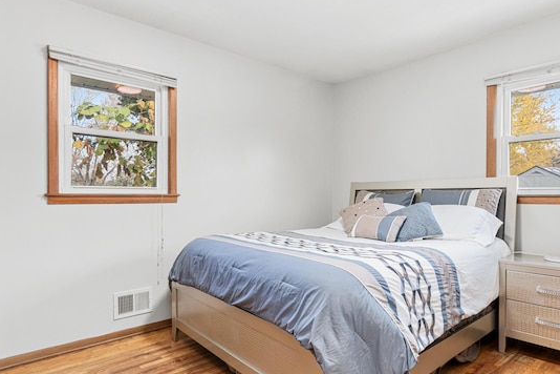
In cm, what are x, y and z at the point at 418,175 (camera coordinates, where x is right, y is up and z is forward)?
(138, 11, 363)

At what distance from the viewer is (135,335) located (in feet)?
9.01

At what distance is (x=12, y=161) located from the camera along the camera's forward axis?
2.26 m

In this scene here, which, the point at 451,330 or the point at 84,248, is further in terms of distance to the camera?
the point at 84,248

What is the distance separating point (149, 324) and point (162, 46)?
7.51 ft

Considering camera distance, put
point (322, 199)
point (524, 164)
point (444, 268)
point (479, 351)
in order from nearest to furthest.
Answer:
point (444, 268) → point (479, 351) → point (524, 164) → point (322, 199)

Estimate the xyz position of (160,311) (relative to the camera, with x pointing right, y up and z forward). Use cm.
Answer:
(-99, -103, 292)

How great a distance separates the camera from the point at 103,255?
8.65 feet

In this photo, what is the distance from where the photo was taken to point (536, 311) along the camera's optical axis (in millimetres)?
2392

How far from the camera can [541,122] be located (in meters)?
2.96

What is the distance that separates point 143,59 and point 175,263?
5.40 feet

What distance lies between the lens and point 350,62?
3.72 m

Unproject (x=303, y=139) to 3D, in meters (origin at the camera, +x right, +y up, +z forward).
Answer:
(0.26, 0.54, 4.11)

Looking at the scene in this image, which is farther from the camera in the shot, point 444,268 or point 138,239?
point 138,239

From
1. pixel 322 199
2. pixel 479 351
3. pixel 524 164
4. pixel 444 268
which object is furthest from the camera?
pixel 322 199

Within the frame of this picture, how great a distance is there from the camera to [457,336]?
2.14 meters

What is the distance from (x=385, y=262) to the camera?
183 centimetres

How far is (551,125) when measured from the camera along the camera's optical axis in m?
2.92

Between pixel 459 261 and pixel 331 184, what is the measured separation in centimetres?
232

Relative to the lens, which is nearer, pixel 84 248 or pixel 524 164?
pixel 84 248

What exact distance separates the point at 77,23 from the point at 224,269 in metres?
2.06

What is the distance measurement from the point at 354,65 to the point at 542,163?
1.91 meters

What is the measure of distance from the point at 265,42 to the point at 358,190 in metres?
1.80
